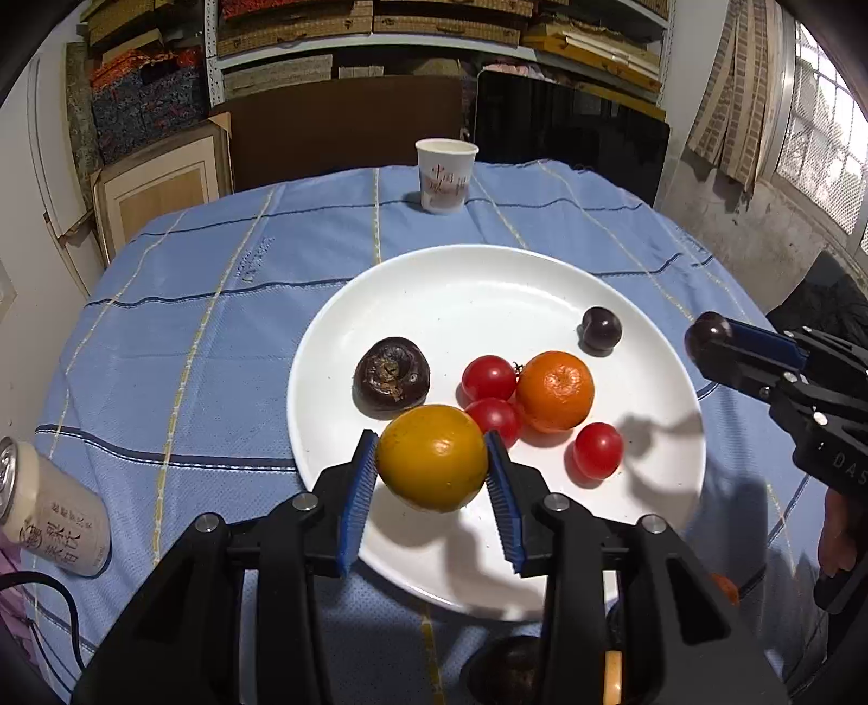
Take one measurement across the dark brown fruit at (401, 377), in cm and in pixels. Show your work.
Physical size ≈ 4.2 cm
Opposite edges: (353, 377), (429, 377)
Size in pixels = 429 − 353 = 76 px
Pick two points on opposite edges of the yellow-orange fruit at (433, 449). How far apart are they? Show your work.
Physical size ≈ 3.4 cm
Opposite edges: (423, 509), (442, 404)
Size in pixels = √((442 − 423)² + (509 − 404)²) = 107 px
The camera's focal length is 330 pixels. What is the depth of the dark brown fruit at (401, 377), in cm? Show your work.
Depth = focal length × physical size / size in pixels = 330 × 4.2 / 76 = 18.2 cm
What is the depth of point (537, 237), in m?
0.351
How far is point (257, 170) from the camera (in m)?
0.914
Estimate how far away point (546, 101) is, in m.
0.885
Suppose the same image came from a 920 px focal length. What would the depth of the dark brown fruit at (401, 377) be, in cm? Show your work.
Depth = focal length × physical size / size in pixels = 920 × 4.2 / 76 = 50.8 cm
